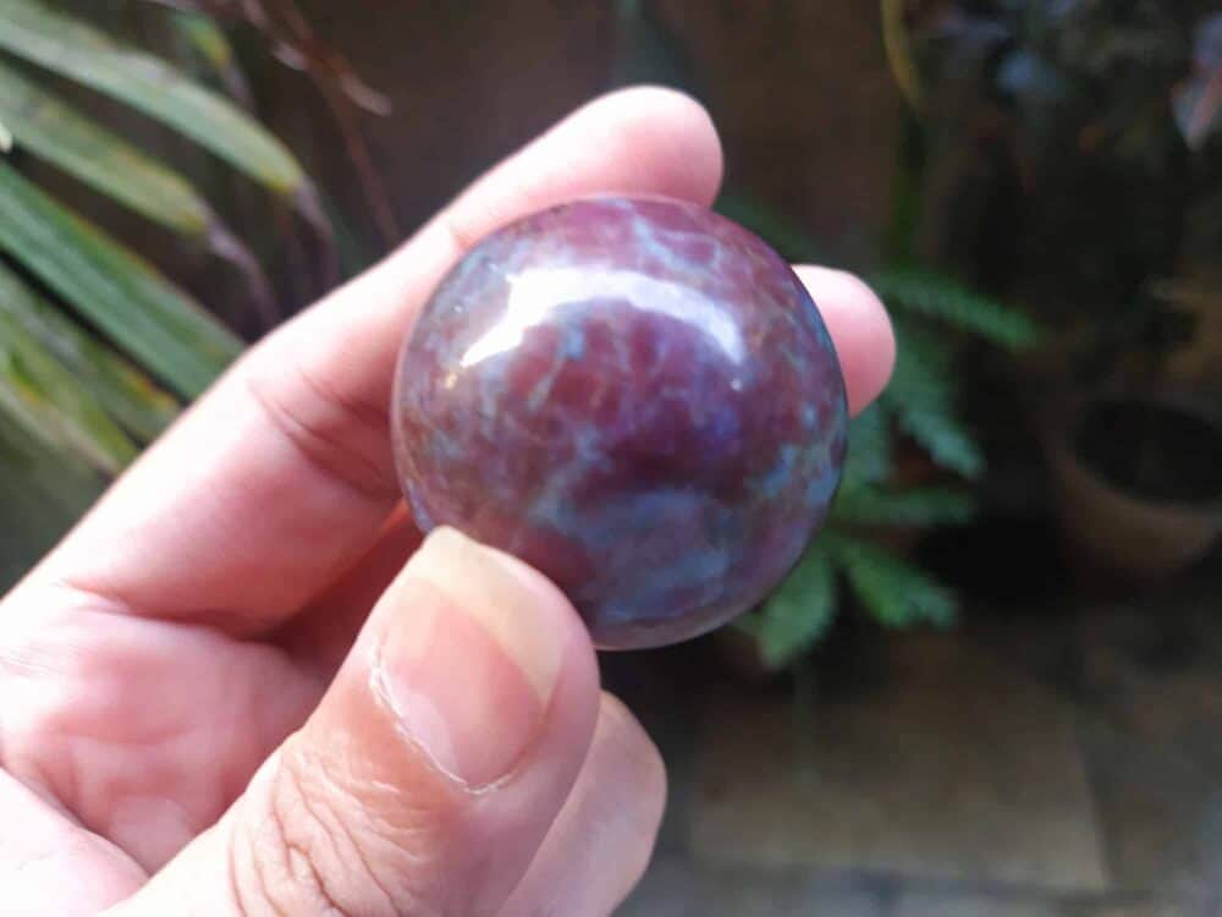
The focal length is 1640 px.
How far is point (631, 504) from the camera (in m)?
0.590
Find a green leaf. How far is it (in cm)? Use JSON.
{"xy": [954, 306], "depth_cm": 103.5}
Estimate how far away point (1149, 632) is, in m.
1.194
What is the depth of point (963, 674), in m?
1.175
